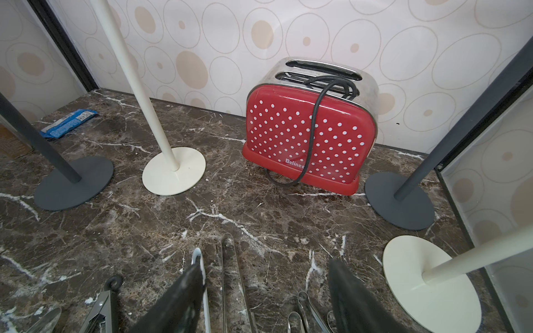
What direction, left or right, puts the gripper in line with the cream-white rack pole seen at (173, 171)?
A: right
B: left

B: left

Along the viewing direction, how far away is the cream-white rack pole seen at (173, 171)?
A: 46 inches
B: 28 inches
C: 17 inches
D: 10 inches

C: 17 inches

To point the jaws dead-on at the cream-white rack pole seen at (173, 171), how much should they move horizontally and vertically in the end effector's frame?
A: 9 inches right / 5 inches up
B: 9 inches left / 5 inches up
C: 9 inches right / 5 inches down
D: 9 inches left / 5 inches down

D: 9 inches left / 5 inches down

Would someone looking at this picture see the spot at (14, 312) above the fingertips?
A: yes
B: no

B: no

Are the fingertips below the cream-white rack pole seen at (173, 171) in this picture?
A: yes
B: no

A: yes

